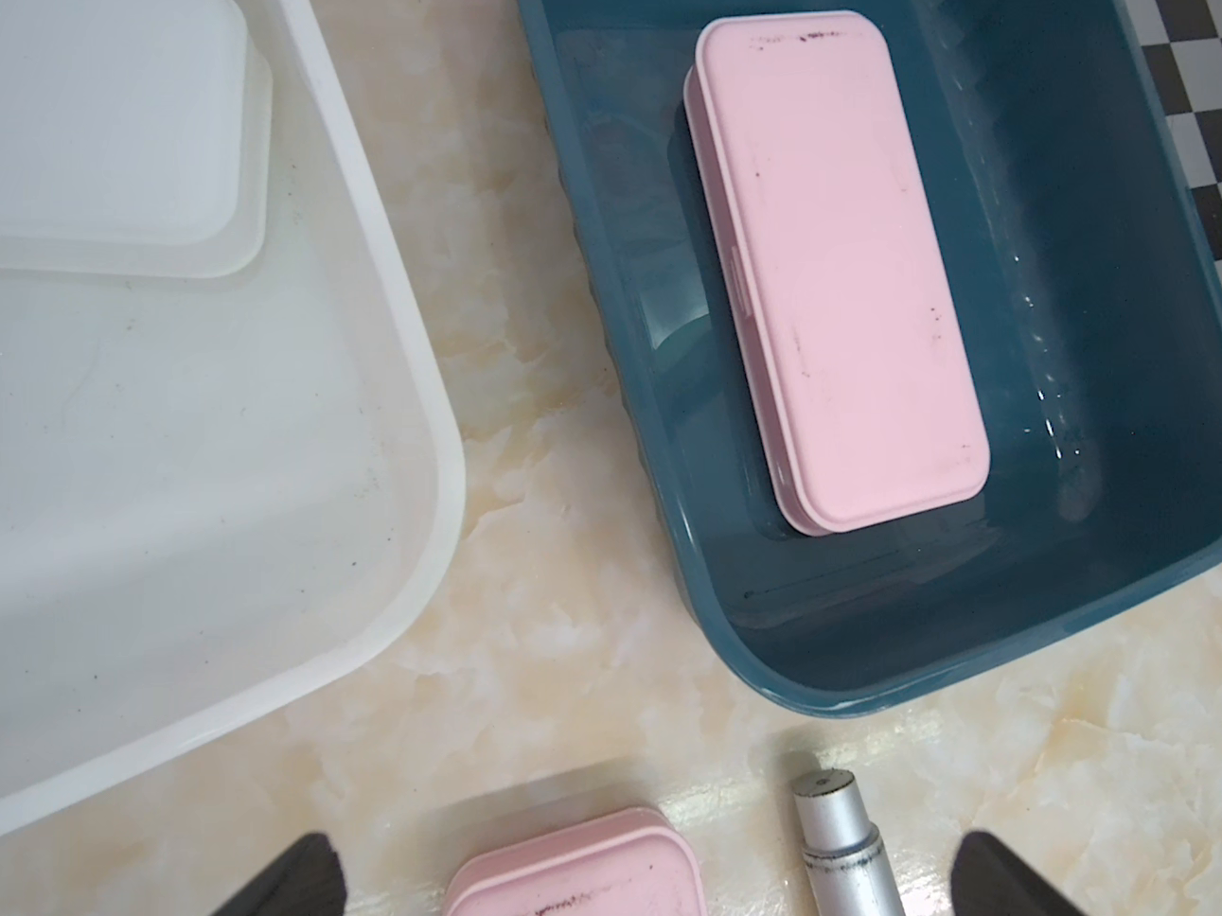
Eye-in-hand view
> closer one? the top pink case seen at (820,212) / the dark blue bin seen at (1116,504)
The top pink case
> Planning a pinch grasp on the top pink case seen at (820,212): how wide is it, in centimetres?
8.9 centimetres
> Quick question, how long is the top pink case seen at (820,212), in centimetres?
19.3 centimetres
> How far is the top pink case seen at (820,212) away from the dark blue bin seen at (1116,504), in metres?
0.183 metres
